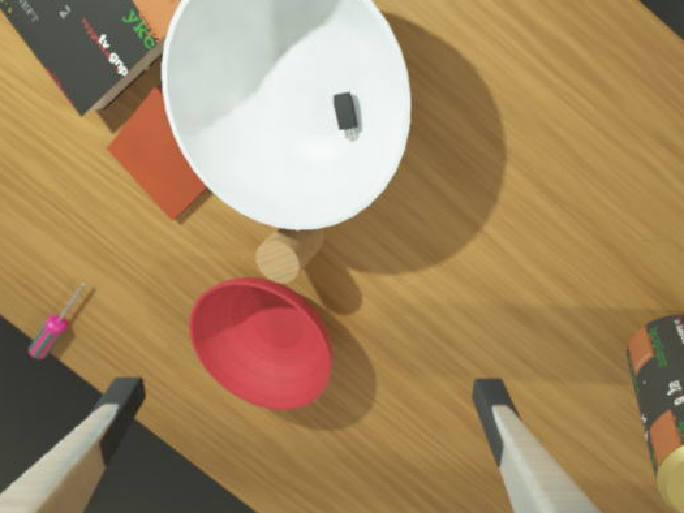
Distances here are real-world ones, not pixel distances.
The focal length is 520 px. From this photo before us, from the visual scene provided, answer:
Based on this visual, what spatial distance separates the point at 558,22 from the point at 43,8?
0.348 m

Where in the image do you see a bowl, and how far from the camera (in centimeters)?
(280, 86), 36.8 centimeters

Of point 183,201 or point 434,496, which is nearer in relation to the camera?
point 183,201

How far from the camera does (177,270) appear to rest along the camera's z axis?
483 mm

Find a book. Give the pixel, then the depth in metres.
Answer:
(93, 11), 0.364 metres

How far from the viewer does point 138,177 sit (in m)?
0.439

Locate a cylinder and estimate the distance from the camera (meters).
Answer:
[288,253], 0.370 meters

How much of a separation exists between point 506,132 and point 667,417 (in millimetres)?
192

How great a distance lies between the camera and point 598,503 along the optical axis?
0.447 meters

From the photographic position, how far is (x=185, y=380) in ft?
1.804

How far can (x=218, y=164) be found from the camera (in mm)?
362

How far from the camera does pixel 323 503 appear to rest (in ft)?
1.864

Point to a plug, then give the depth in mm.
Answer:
(345, 113), 352 mm

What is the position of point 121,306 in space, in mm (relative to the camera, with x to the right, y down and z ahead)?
(-224, 51, 530)

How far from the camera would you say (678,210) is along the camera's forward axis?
324 millimetres

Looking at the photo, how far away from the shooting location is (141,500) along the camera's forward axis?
233.9 cm

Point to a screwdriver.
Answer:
(51, 331)

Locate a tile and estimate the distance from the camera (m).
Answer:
[156,156], 0.424 m

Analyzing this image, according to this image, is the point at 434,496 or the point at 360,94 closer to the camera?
the point at 360,94

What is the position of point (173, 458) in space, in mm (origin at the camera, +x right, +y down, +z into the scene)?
(-684, 825, 2111)

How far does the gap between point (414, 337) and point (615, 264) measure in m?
0.161

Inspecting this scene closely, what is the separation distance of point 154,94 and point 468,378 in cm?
33.7
